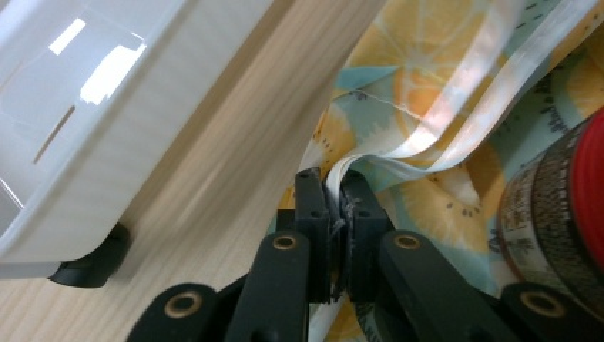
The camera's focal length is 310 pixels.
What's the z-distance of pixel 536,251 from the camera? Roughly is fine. 0.09 m
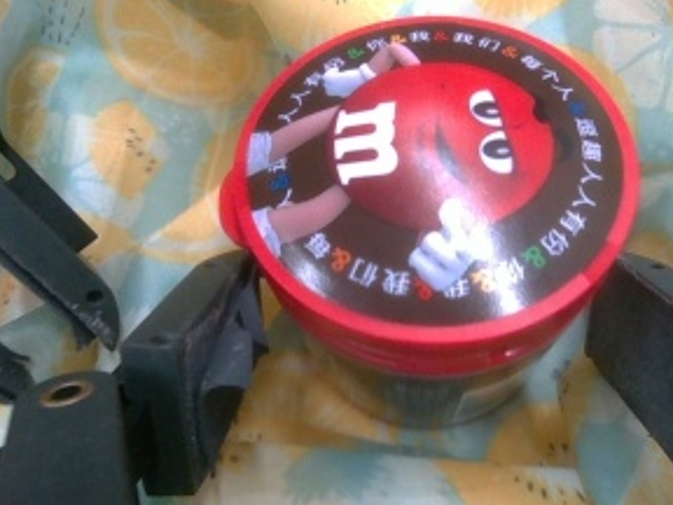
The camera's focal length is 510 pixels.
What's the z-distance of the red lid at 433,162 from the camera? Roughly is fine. 0.08 m
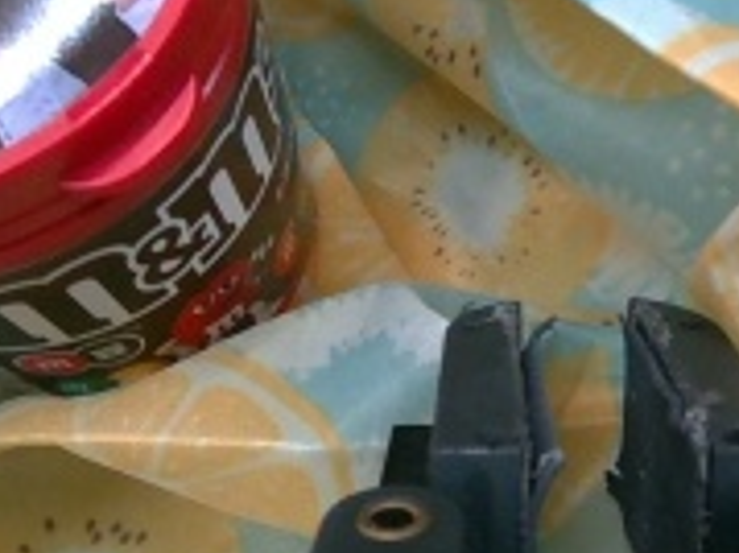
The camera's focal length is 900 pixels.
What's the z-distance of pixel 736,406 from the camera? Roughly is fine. 0.07 m
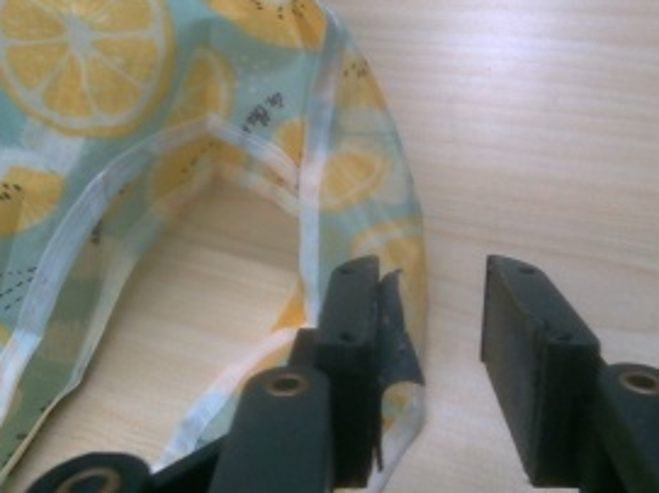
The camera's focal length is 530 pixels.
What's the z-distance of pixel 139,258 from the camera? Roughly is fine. 0.23 m
